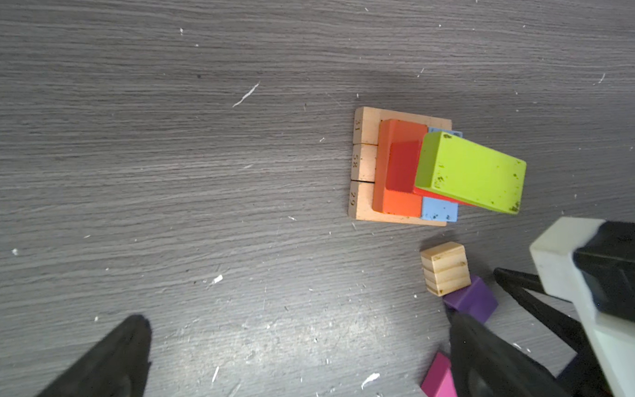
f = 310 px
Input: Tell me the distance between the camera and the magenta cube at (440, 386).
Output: About 10.0 inches.
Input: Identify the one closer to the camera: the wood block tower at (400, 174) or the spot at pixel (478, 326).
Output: Should be the spot at pixel (478, 326).
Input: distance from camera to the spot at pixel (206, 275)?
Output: Depth: 8.1 inches.
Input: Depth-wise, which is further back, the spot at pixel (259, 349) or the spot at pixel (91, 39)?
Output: The spot at pixel (259, 349) is further.
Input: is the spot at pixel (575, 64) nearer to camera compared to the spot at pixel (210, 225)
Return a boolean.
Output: False
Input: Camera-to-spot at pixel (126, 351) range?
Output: Its depth is about 3.5 inches.
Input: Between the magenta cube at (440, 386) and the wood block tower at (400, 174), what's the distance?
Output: About 6.2 inches, straight-line.
